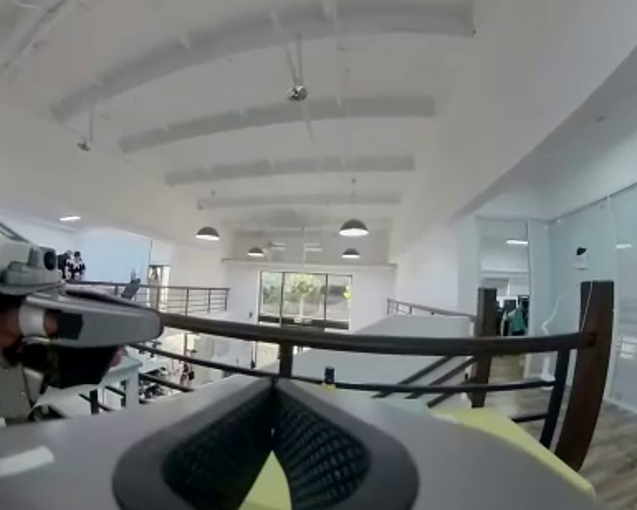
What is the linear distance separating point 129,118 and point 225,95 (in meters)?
1.796

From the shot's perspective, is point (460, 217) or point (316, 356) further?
point (460, 217)

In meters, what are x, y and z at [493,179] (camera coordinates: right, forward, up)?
(1.549, 1.983, 0.647)

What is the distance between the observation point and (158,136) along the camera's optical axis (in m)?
3.637

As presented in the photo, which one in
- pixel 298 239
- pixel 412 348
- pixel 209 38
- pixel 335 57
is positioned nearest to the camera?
pixel 412 348

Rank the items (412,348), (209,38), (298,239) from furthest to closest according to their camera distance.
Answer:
(298,239), (209,38), (412,348)

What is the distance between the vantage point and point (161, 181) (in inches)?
194.78

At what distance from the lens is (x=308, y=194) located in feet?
19.511

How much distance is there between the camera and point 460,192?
271.9cm

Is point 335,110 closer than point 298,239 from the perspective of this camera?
Yes

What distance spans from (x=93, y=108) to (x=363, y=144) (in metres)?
4.454

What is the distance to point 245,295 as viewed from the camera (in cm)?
657.5

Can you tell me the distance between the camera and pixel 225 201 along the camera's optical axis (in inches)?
232.62

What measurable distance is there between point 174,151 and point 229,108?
1.701m

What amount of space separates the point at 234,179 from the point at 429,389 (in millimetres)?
5154

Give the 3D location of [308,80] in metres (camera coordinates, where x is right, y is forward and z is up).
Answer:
(-0.064, 2.818, 2.212)

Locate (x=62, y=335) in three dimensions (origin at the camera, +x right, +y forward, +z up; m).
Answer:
(-0.175, 0.115, -0.057)

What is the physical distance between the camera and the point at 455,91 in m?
2.559

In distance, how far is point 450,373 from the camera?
7.381ft

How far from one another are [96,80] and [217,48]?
5.741ft

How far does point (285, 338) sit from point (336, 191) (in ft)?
17.070

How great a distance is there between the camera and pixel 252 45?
2.069 meters

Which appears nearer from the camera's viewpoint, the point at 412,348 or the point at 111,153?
the point at 412,348
